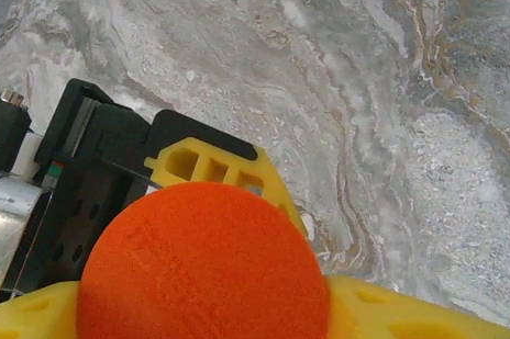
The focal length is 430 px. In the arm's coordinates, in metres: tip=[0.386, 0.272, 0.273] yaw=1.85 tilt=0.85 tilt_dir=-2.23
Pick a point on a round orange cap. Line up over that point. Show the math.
Round orange cap: at (202, 296)
Spot straight below the gripper: (203, 300)
Gap right in the image ≈ 0.008 m
Gap up in the image ≈ 0.003 m
Image right, in the arm's axes = (cos(yaw), sin(yaw)) = (cos(1.85), sin(1.85)) = (-0.276, 0.961)
Image up, in the arm's axes = (-sin(yaw), cos(yaw)) = (-0.961, -0.276)
Move = gap right · image right + gap up · image up = 0.008 · (-0.276, 0.961) + 0.003 · (-0.961, -0.276) = (-0.005, 0.007) m
Target = tip + move = (0.386, 0.272) + (-0.005, 0.007) = (0.381, 0.279) m
Distance to move = √((-0.005)² + 0.007²) = 0.009 m
Lined up before the move (within 0.02 m)? 0.009 < 0.02, so yes
